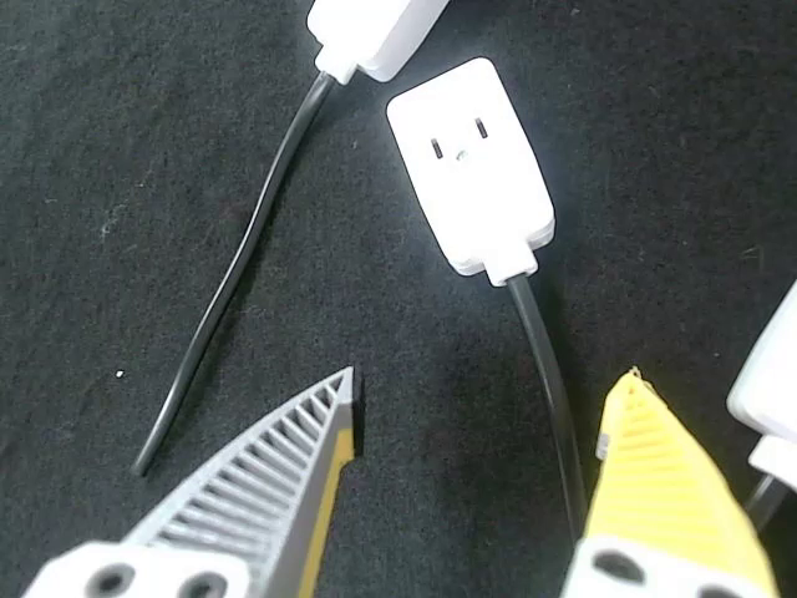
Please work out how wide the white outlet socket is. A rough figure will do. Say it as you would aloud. One inch
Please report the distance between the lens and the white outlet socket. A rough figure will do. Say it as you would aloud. Six inches
